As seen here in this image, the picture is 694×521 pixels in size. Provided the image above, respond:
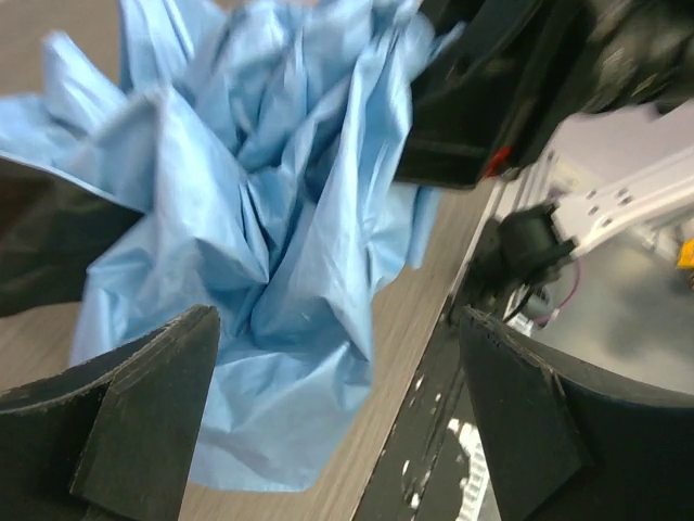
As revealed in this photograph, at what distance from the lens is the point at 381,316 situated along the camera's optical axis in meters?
0.528

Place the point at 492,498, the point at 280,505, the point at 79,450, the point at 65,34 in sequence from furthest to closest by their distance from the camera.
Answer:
the point at 65,34 → the point at 492,498 → the point at 280,505 → the point at 79,450

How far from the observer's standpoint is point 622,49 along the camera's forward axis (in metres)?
0.171

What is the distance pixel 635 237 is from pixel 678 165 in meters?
0.376

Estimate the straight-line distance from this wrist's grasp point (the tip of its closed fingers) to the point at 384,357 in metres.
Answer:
0.373

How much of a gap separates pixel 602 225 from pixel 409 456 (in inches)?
12.78

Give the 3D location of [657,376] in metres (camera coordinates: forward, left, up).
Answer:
(0.628, -0.462, -0.169)

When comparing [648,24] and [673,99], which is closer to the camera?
[648,24]

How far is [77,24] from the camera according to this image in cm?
56.8

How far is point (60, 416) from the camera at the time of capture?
64mm

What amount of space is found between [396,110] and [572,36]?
6.7cm

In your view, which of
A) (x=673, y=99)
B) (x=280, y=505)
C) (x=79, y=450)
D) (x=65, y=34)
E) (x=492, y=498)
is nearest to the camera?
(x=79, y=450)

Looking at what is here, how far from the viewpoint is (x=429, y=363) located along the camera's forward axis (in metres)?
0.522

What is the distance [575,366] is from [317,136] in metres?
0.136

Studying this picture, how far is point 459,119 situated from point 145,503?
0.174m

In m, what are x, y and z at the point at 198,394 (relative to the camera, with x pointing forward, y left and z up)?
(0.126, 0.044, -0.039)

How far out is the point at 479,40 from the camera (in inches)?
6.13

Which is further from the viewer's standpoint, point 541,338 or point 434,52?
point 541,338

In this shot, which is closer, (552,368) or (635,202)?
(552,368)

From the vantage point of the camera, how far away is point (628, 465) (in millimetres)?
61

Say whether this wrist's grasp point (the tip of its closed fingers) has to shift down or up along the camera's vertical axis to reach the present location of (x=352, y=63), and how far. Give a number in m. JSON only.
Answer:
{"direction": "up", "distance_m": 0.096}

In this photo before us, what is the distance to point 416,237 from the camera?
0.246m

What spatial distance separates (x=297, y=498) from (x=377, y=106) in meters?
0.390

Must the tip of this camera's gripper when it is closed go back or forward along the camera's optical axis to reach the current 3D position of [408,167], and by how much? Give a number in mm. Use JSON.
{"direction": "forward", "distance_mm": 56}

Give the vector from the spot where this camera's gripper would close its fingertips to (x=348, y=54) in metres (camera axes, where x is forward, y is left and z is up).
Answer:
(0.015, -0.003, 0.099)

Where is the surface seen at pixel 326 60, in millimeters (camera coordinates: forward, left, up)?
(165, 8, 79)

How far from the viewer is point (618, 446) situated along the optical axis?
63 mm
